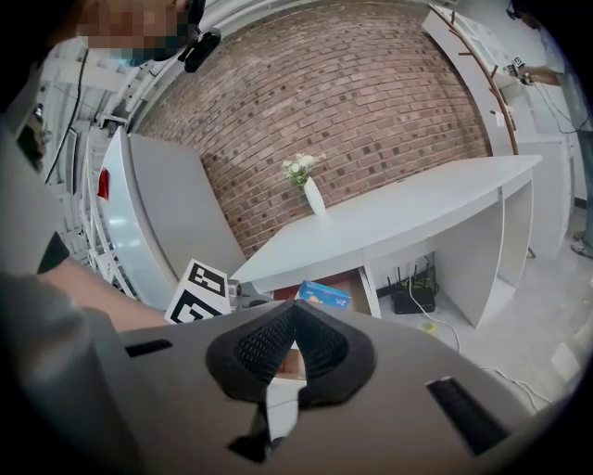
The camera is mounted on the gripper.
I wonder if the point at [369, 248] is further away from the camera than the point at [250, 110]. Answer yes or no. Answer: No.
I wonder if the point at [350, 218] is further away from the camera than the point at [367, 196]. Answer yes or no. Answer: No.
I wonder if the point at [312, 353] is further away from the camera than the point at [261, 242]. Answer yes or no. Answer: No.
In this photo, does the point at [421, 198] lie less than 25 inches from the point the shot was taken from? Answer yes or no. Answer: Yes.
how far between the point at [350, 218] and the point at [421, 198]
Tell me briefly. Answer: Looks like 8.5 inches.
